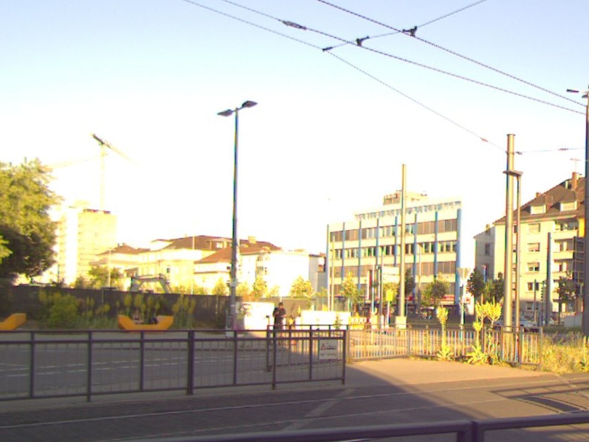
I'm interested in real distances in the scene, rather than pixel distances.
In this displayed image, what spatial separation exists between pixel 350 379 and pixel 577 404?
434 centimetres

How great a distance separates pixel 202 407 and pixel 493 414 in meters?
3.80

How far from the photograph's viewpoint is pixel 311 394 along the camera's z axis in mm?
10555

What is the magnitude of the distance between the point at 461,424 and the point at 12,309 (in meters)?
35.3

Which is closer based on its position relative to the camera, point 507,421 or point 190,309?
point 507,421

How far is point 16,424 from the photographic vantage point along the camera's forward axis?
333 inches

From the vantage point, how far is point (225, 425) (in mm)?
8010

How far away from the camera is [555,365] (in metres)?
15.5

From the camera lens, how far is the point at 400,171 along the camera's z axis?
153 feet

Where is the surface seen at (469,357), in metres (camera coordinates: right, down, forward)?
(4.21, 3.17, 16.81)

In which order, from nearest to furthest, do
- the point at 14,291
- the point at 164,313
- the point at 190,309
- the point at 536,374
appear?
the point at 536,374
the point at 164,313
the point at 14,291
the point at 190,309

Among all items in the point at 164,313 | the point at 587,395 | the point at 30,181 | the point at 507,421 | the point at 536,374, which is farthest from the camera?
the point at 30,181

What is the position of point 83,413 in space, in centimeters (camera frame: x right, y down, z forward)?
(-243, 222, 903)

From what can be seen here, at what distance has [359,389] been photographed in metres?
11.5

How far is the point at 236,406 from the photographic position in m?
9.41

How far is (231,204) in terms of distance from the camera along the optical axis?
29.0m

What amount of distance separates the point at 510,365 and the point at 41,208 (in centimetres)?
4927

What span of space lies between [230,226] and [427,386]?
1784 cm

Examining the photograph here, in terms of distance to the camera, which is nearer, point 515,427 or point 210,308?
point 515,427

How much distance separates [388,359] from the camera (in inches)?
657

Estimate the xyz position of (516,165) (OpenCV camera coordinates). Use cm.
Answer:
(542, -136, 1721)

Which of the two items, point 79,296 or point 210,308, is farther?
point 210,308

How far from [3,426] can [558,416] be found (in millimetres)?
6284
